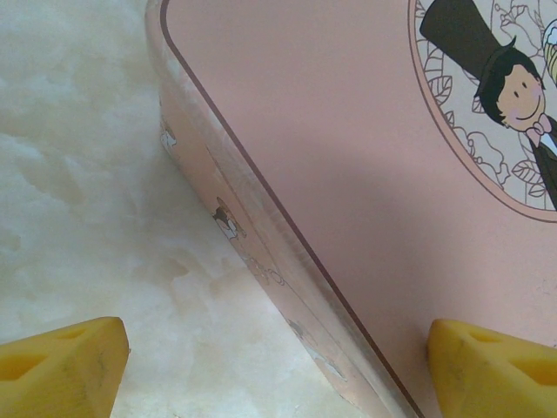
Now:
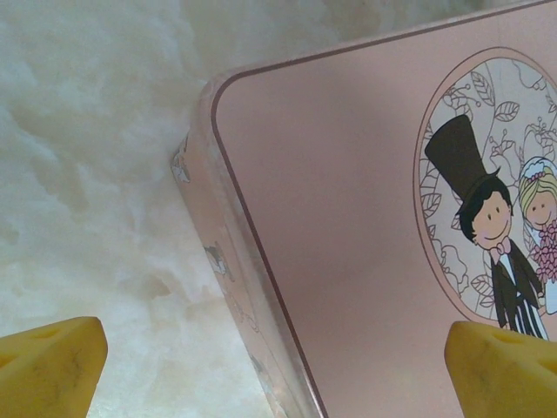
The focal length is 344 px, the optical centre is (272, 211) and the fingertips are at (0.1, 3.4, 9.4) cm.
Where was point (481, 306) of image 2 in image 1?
[531, 196]
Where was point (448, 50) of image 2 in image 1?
out of view
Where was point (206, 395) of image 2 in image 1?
[251, 373]
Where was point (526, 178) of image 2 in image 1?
[550, 45]
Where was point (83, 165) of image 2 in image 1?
[70, 156]
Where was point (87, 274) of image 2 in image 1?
[98, 268]
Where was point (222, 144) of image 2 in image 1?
[180, 56]
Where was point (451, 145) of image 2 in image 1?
[450, 20]
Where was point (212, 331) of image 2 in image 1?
[242, 304]
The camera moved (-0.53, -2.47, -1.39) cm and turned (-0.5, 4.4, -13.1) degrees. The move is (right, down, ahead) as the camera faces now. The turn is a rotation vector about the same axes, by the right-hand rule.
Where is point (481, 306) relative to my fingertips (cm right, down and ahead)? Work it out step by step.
In image 1: (531, 196)
Lens distortion: small
Corrected for the turn = (531, 196) rotated by (0.5, -4.4, 13.1) degrees = (489, 247)
Shift in y = 247 - 306 = -59 px
Pixels from centre = 247 - 211 = 36 px
Depth = (focal length × move down - pixels from centre × move ahead) / shift = (344 × (-2.47) - 36 × (-1.39)) / (-59) = (-849.68 - (-50.04)) / (-59) = -799.64 / (-59) = 13.6 cm
Right of the camera = (x - centre x) × depth / focal length = (481 - 272) × 13.6 / 344 = 8.3 cm
Down from the camera = (y - centre y) × depth / focal length = (306 - 211) × 13.6 / 344 = 3.8 cm
From the fingertips = (right, down, depth) - fingertips = (8.3, 3.8, 13.6) - (0.1, 3.4, 9.4) = (8.2, 0.4, 4.2) cm
Between the fingers? no
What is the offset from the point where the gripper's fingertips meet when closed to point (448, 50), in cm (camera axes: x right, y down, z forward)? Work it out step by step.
In image 1: out of view, so can't triangulate
Depth by eye ≈ 13.1 cm
Right of the camera = (x - centre x) × depth / focal length = (448 - 272) × 13.1 / 344 = 6.7 cm
Down from the camera = (y - centre y) × depth / focal length = (50 - 211) × 13.1 / 344 = -6.1 cm
From the fingertips = (right, down, depth) - fingertips = (6.7, -6.1, 13.1) - (0.1, 3.4, 9.4) = (6.6, -9.5, 3.7) cm
Between the fingers? no
